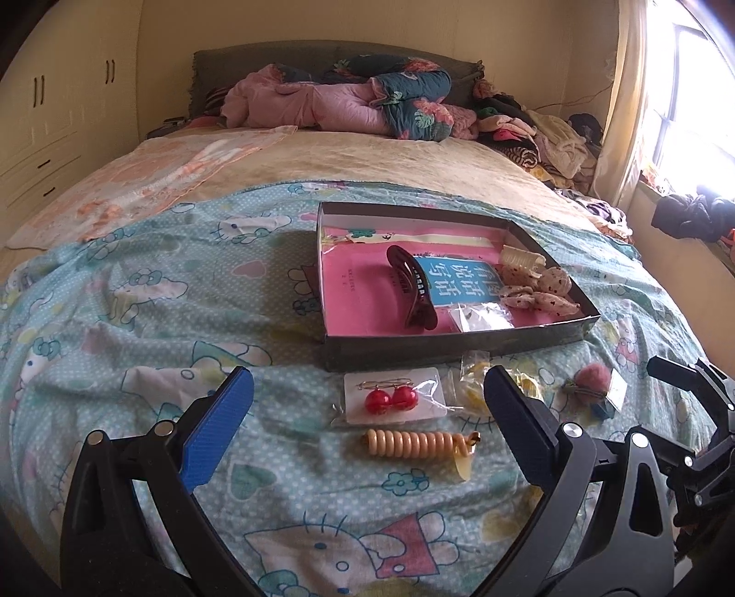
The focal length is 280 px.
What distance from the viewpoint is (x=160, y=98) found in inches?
59.97

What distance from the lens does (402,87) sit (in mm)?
1039

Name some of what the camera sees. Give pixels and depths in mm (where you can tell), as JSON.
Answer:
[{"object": "cream clip", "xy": [518, 260], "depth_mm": 317}, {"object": "dark shallow box", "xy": [450, 343], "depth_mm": 204}, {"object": "card", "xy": [391, 399], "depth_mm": 176}, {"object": "small earring bag", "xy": [479, 317], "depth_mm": 248}, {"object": "window", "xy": [689, 92]}, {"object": "peach spiral hair tie", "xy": [413, 443]}]

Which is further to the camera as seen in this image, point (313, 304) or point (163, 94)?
point (163, 94)

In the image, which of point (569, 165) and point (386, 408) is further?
point (569, 165)

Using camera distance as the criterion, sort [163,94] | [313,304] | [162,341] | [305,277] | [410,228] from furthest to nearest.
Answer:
[163,94]
[410,228]
[305,277]
[313,304]
[162,341]

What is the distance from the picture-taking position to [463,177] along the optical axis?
0.70 meters

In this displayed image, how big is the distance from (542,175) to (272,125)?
1.58 meters

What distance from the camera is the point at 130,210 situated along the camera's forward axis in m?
0.40

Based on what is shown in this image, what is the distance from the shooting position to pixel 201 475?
0.06 m

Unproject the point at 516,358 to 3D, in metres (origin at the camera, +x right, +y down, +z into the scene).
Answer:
(0.137, 0.061, 0.229)

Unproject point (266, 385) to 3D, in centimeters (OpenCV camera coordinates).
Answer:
(-6.8, 6.3, 17.5)

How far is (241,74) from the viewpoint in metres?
1.41

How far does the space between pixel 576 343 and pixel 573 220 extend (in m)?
0.58

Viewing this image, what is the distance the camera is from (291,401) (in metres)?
0.18

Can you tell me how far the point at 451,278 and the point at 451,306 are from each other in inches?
1.87

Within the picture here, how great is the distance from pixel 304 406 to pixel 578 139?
223.5 cm

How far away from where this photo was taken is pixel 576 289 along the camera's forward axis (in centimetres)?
28.3
